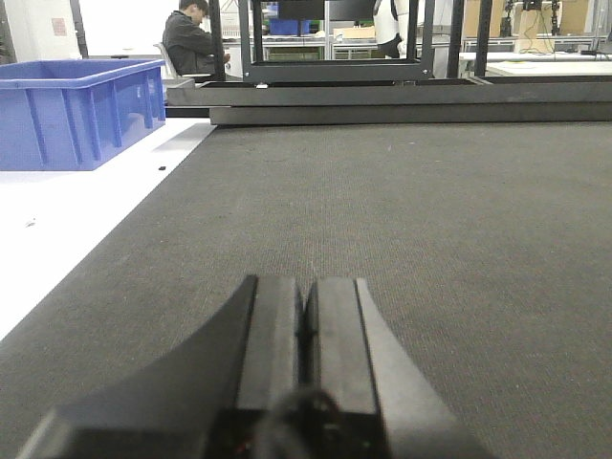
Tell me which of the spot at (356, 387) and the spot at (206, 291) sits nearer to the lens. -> the spot at (356, 387)
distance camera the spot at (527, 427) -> about 25.5 cm
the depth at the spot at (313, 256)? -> about 44.8 cm
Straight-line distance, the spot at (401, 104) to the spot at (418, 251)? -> about 59.7 cm
